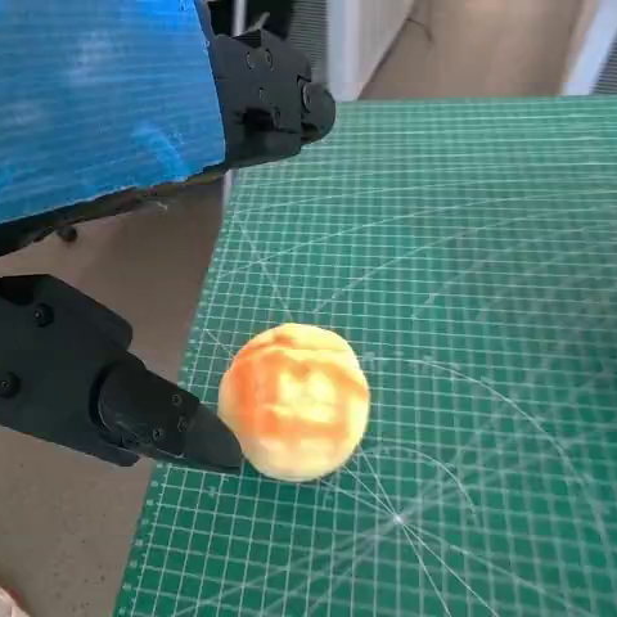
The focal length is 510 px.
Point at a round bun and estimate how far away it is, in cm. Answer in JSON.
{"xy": [295, 400], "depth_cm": 21.4}
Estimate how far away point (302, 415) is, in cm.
21.1
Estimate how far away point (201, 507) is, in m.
0.242
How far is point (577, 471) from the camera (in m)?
0.228
